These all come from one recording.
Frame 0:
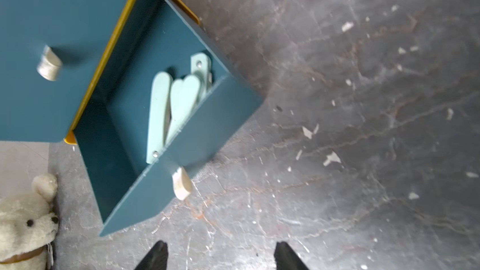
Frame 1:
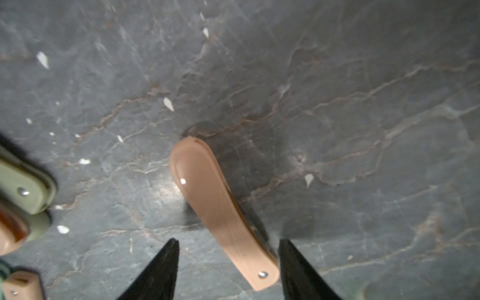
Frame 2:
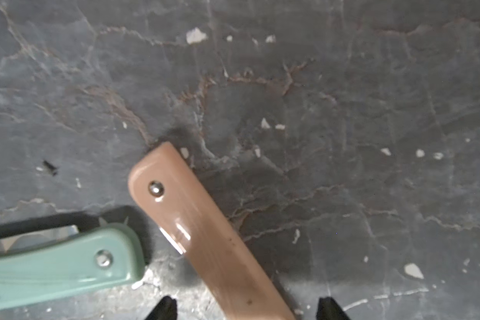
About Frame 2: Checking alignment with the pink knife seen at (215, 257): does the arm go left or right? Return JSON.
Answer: {"answer": "left"}
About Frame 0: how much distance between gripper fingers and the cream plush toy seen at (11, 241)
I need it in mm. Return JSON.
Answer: {"answer_mm": 444}
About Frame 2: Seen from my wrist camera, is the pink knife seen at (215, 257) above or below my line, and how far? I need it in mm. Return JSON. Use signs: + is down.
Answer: {"down_mm": -13}
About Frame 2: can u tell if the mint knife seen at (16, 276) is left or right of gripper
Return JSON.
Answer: {"answer": "left"}
